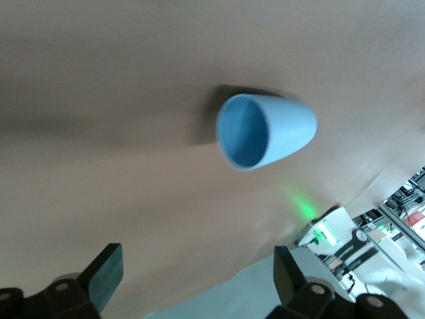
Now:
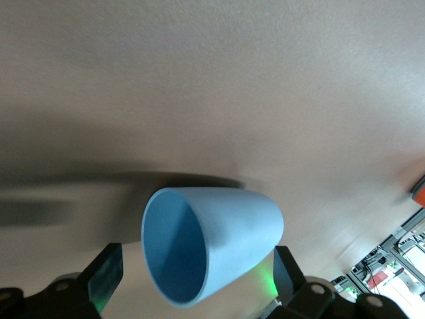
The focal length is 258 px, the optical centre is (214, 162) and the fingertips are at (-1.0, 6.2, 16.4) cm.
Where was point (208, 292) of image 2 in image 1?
[266, 161]
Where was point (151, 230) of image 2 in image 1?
[226, 123]
